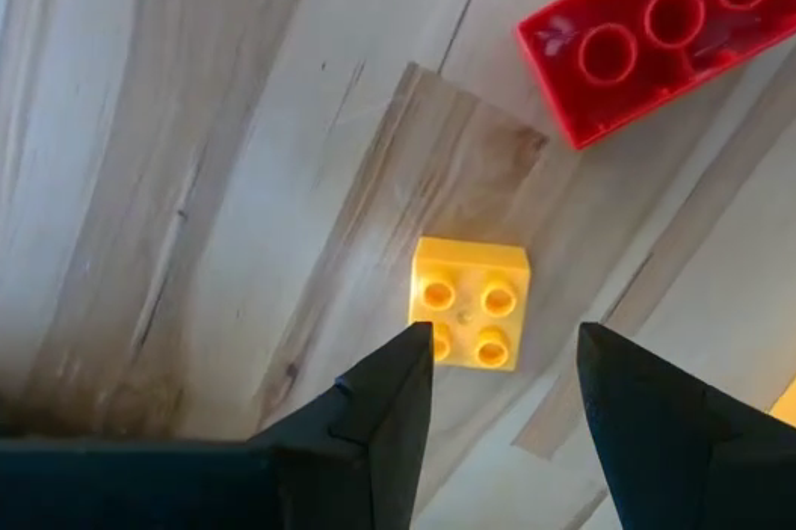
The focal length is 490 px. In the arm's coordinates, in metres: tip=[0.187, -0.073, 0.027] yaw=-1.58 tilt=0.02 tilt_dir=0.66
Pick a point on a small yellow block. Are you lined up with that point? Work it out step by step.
Small yellow block: pixel (468, 302)
Going straight down, the gripper lands at: (507, 302)
Gap right in the picture ≈ -0.011 m
Gap up in the picture ≈ -0.001 m
Picture right, in the arm's axes = (cos(yaw), sin(yaw)) = (cos(-1.58), sin(-1.58)) = (-0.009, -1.000)
Picture up, in the arm's axes = (-sin(yaw), cos(yaw)) = (1.000, -0.009)
Move = gap right × picture right + gap up × picture up = -0.011 × (-0.009, -1.000) + (-0.001) × (1.000, -0.009) = (-0.001, 0.011) m
New position = tip + move = (0.187, -0.073) + (-0.001, 0.011) = (0.186, -0.062) m
Length of the move = √((-0.001)² + 0.011²) = 0.011 m
Lined up (within 0.02 m)? 0.011 < 0.02, so yes
